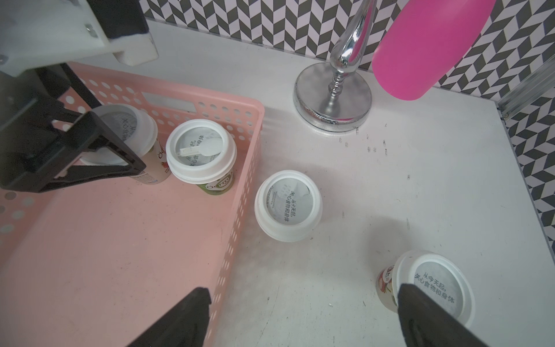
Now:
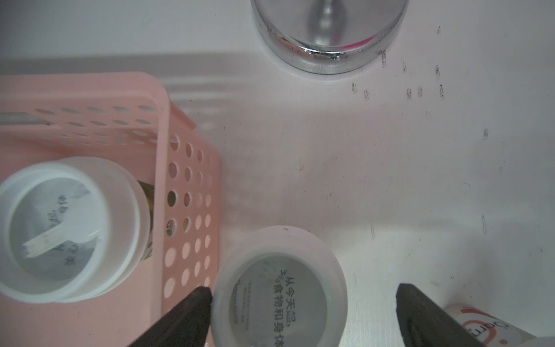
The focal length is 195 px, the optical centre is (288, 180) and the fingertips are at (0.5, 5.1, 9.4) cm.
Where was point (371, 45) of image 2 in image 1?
[351, 122]
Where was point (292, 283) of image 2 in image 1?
[295, 203]
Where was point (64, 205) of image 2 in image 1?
[200, 140]
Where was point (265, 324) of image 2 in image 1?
[280, 211]
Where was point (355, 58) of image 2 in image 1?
[342, 126]
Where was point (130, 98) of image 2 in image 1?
[245, 106]
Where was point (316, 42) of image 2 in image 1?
[324, 115]
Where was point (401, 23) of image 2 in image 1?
[366, 117]
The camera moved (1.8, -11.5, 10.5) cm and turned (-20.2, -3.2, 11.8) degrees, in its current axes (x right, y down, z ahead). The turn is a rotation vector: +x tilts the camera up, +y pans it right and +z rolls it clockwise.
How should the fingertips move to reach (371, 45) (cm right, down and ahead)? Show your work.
In image 1: (351, 122)
Lens distortion: small
Without the rotation = (351, 122) rotated by (20.2, 3.2, -11.8) degrees = (354, 15)
Shift in y = 15 - 45 = -30 px
Pixels from centre = 15 - 180 = -165 px
Depth = (focal length * move down - pixels from centre * move ahead) / shift = (195 * (-11.5) - (-165) * 10.5) / (-30) = (-2242.5 - (-1732.5)) / (-30) = -510 / (-30) = 17.0 cm
Right of the camera ≈ 7.2 cm
Down from the camera ≈ -11.1 cm
Offset = (right, down, depth) - fingertips = (7.2, -11.1, 17.0) - (0.5, 5.1, 9.4) = (6.7, -16.2, 7.6) cm
Would closing now pinch that exact spot? no
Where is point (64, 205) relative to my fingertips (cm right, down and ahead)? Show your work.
In image 1: (200, 140)
Lens distortion: small
Without the rotation = (200, 140) rotated by (20.2, 3.2, -11.8) degrees = (188, 83)
Shift in x = 188 - 64 = 124 px
Pixels from centre = 188 - 288 = -100 px
Depth = (focal length * move right - pixels from centre * move ahead) / shift = (195 * 1.8 - (-100) * 10.5) / 124 = (351 - (-1050)) / 124 = 1401 / 124 = 11.3 cm
Right of the camera ≈ -13.1 cm
Down from the camera ≈ 1.3 cm
Offset = (right, down, depth) - fingertips = (-13.1, 1.3, 11.3) - (0.5, 5.1, 9.4) = (-13.6, -3.8, 1.9) cm
Would closing now pinch that exact spot? no
